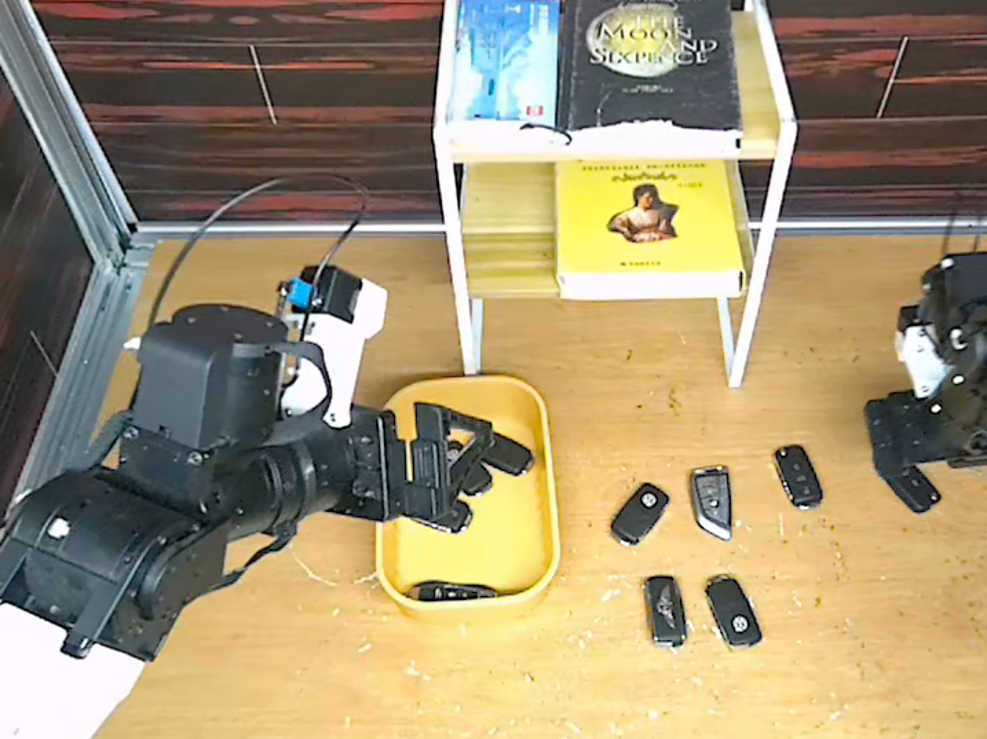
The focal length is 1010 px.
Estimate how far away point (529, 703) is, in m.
0.878
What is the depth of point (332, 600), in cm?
94.2
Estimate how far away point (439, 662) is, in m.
0.902
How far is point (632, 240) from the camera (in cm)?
95.8
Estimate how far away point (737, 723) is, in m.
0.868
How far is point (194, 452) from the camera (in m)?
0.479
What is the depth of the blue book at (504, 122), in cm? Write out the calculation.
Edge pixels: (454, 120), (554, 125)
Actual size ~ 8.3 cm
Apparent size = sqrt((554 - 454)**2 + (125 - 120)**2) = 100 px
Depth = focal length * actual size / apparent size = 1010 * 8.3 / 100 = 83.8 cm
